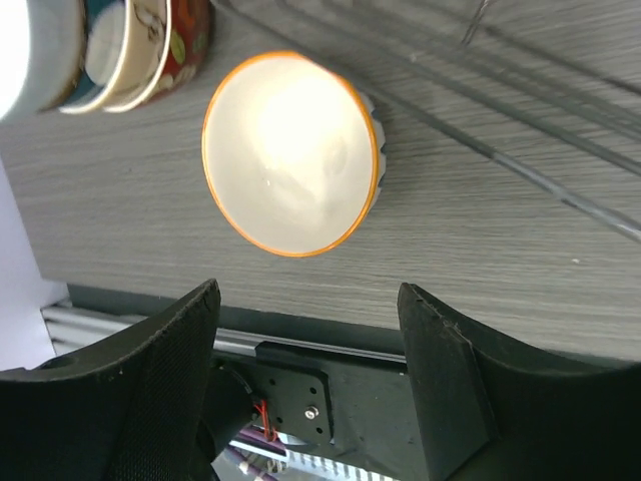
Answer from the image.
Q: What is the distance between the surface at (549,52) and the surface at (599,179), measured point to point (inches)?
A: 2.7 in.
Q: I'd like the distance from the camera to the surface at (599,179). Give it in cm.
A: 19.8 cm.
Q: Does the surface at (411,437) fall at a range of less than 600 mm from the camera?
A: Yes.
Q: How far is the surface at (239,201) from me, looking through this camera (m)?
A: 0.256 m.
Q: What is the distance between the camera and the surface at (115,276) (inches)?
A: 16.1 in.
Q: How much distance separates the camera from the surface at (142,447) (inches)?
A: 3.2 in.
